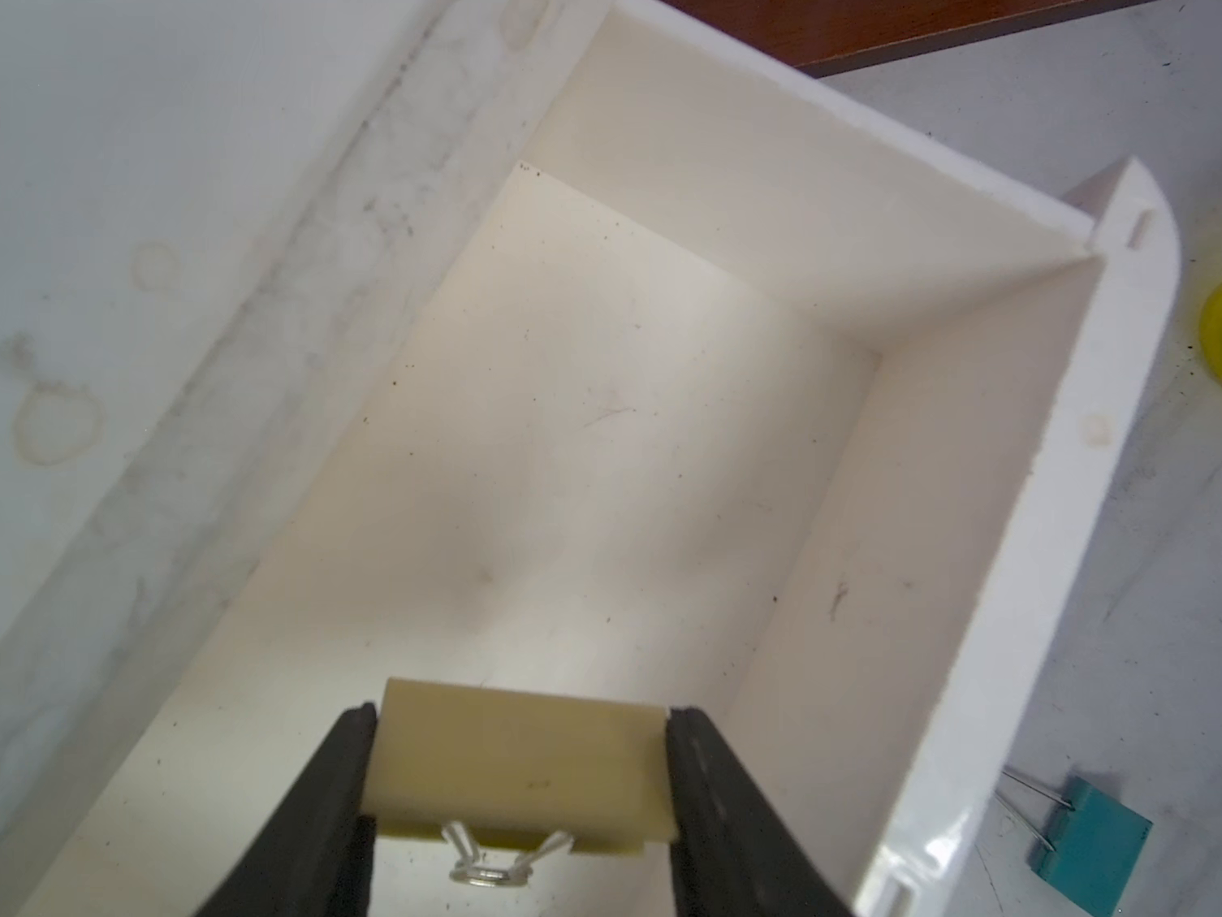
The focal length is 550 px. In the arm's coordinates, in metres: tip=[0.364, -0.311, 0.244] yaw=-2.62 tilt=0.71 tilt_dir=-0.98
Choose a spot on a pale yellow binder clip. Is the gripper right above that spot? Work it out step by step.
Pale yellow binder clip: pixel (517, 762)
Where the gripper would land: (533, 740)
Error right in the picture ≈ -0.002 m
Error up in the picture ≈ 0.000 m
Picture right, in the arm's axes = (cos(yaw), sin(yaw)) = (cos(-2.62), sin(-2.62)) = (-0.867, -0.498)
Picture up, in the arm's axes = (-sin(yaw), cos(yaw)) = (0.498, -0.867)
Move = error right × picture right + error up × picture up = -0.002 × (-0.867, -0.498) + 0.000 × (0.498, -0.867) = (0.002, 0.001) m
Target = tip + move = (0.364, -0.311) + (0.002, 0.001) = (0.366, -0.310) m
Distance to move = √(0.002² + 0.001²) = 0.002 m
Lined up (within 0.02 m)? 0.002 < 0.02, so yes
